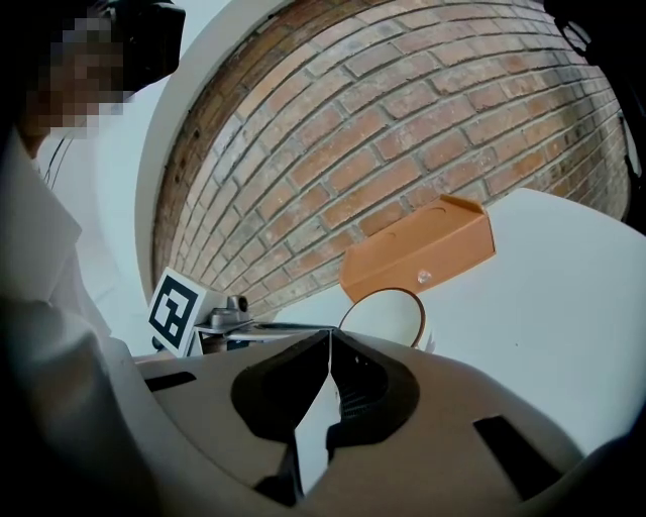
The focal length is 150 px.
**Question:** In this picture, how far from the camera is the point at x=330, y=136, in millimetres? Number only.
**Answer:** 262

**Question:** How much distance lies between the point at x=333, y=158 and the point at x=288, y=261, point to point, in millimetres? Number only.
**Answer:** 288

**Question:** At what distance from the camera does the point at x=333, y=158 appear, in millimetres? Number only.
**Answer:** 281

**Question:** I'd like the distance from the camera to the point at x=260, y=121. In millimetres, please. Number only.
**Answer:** 266

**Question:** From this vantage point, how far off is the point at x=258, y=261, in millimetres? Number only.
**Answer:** 453

